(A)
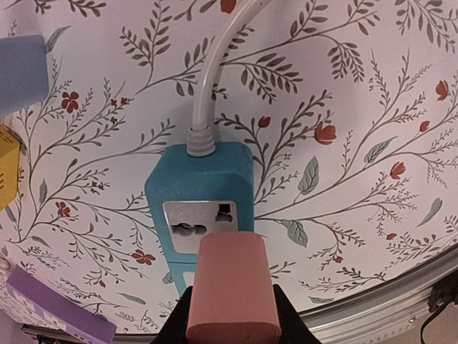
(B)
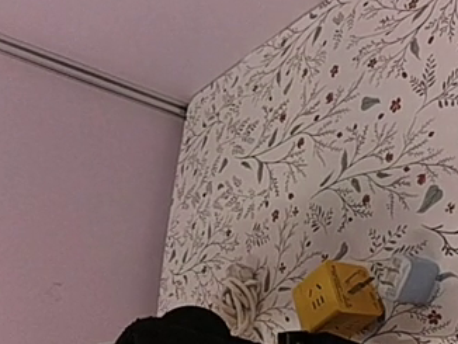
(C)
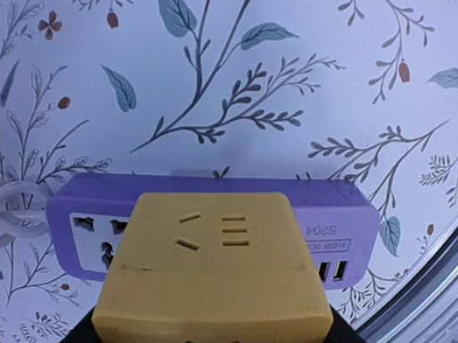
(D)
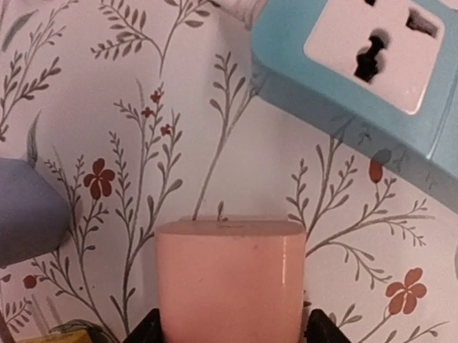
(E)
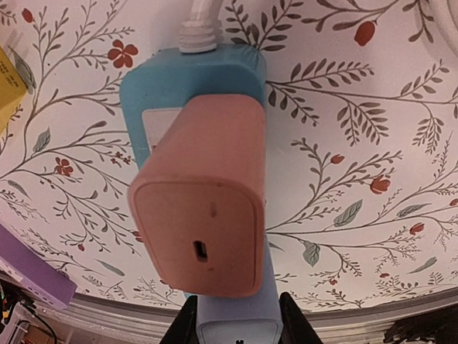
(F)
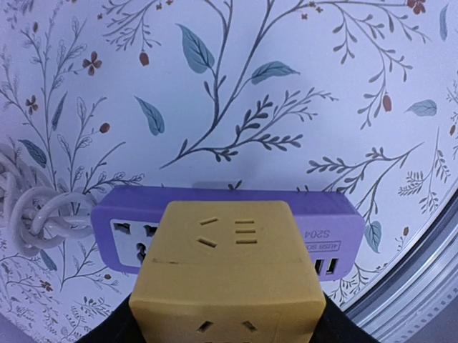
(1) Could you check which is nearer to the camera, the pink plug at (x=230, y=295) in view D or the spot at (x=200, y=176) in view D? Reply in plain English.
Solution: For the pink plug at (x=230, y=295) in view D versus the spot at (x=200, y=176) in view D, closer to the camera is the pink plug at (x=230, y=295) in view D.
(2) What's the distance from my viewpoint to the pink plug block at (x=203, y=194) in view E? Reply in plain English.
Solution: The photo places the pink plug block at (x=203, y=194) in view E at a depth of 1.8 inches.
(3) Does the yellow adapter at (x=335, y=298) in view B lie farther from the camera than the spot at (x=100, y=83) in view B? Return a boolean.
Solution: False
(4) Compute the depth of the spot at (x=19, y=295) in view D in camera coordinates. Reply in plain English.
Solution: The estimated depth of the spot at (x=19, y=295) in view D from the camera is 4.3 inches.
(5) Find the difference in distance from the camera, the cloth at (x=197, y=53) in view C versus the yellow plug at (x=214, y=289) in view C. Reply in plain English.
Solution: Along the optical axis, the cloth at (x=197, y=53) in view C lies beyond the yellow plug at (x=214, y=289) in view C by 2.3 inches.
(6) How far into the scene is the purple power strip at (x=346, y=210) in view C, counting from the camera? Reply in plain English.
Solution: Relative to the camera, the purple power strip at (x=346, y=210) in view C sits at a depth of 4.9 inches.
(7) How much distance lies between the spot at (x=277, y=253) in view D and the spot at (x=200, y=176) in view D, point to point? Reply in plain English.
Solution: Taking depth into account, the spot at (x=277, y=253) in view D and the spot at (x=200, y=176) in view D are 1.6 inches apart.
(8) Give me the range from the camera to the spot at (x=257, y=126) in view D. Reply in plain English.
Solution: Seen from the camera, the spot at (x=257, y=126) in view D lies at a depth of 3.9 inches.
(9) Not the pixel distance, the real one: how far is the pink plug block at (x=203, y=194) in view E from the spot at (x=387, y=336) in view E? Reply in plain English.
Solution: The straight-line distance between the pink plug block at (x=203, y=194) in view E and the spot at (x=387, y=336) in view E is 14.3 inches.
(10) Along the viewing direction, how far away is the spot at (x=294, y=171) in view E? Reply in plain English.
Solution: The spot at (x=294, y=171) in view E has a depth from the camera of 5.1 inches.
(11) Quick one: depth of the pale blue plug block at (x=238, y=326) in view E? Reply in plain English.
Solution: Seen from the camera, the pale blue plug block at (x=238, y=326) in view E lies at a depth of 2.7 inches.
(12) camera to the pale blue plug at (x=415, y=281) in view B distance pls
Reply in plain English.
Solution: The z-distance from the camera to the pale blue plug at (x=415, y=281) in view B is 15.5 inches.
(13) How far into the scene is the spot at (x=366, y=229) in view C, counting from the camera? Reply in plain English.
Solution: Measured from the camera, the spot at (x=366, y=229) in view C is 5.1 inches away.
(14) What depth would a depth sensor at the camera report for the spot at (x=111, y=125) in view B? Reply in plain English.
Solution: The z-distance from the camera to the spot at (x=111, y=125) in view B is 40.8 inches.
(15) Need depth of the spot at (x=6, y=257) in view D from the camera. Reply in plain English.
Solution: The camera sees the spot at (x=6, y=257) in view D at a depth of 3.1 inches.
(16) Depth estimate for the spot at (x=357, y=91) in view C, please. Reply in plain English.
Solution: The estimated depth of the spot at (x=357, y=91) in view C from the camera is 5.3 inches.
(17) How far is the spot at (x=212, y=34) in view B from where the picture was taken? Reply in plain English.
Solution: The photo places the spot at (x=212, y=34) in view B at a depth of 32.8 inches.
